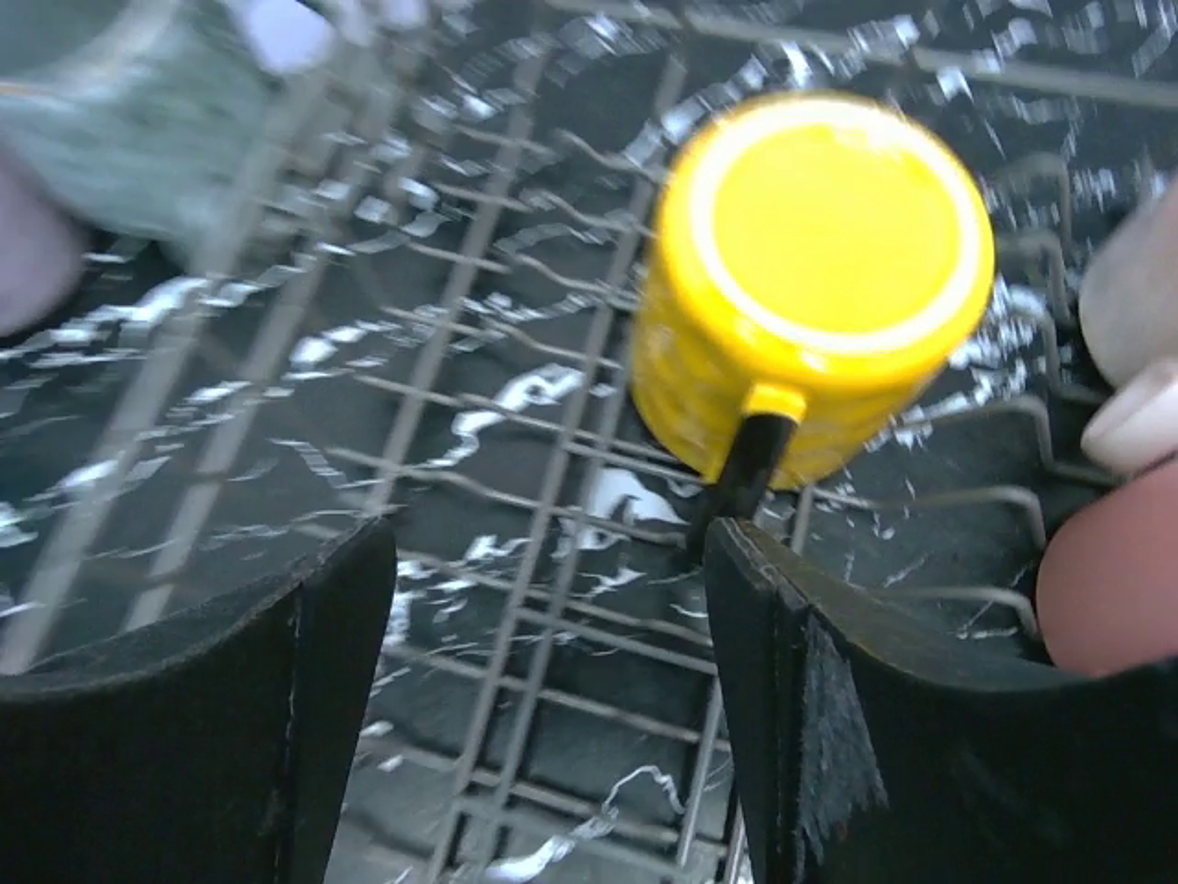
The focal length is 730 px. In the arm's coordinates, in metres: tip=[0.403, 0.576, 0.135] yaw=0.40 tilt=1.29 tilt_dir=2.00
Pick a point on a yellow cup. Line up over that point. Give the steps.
Yellow cup: at (819, 267)
Going straight down, the gripper lands at: (587, 615)
Offset right in the picture ≈ 0.062 m
Offset up in the picture ≈ 0.061 m
Picture right, in the arm's axes = (cos(yaw), sin(yaw)) = (cos(0.40), sin(0.40)) = (0.921, 0.389)
Picture up, in the arm's axes = (-sin(yaw), cos(yaw)) = (-0.389, 0.921)
Move = offset right × picture right + offset up × picture up = 0.062 × (0.921, 0.389) + 0.061 × (-0.389, 0.921) = (0.033, 0.080) m
Target = tip + move = (0.403, 0.576) + (0.033, 0.080) = (0.436, 0.656) m
Length of the move = √(0.033² + 0.080²) = 0.087 m
Lined up to begin with (within 0.02 m)? 0.087 ≥ 0.02, so no
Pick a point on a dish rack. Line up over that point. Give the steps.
Dish rack: at (424, 157)
Going straight down, the gripper lands at: (587, 615)
Offset right in the picture ≈ -0.069 m
Offset up in the picture ≈ 0.195 m
Picture right, in the arm's axes = (cos(yaw), sin(yaw)) = (cos(0.40), sin(0.40)) = (0.921, 0.389)
Picture up, in the arm's axes = (-sin(yaw), cos(yaw)) = (-0.389, 0.921)
Move = offset right × picture right + offset up × picture up = -0.069 × (0.921, 0.389) + 0.195 × (-0.389, 0.921) = (-0.139, 0.153) m
Target = tip + move = (0.403, 0.576) + (-0.139, 0.153) = (0.264, 0.729) m
Length of the move = √((-0.139)² + 0.153²) = 0.207 m
Lined up to begin with (within 0.02 m)? 0.207 ≥ 0.02, so no
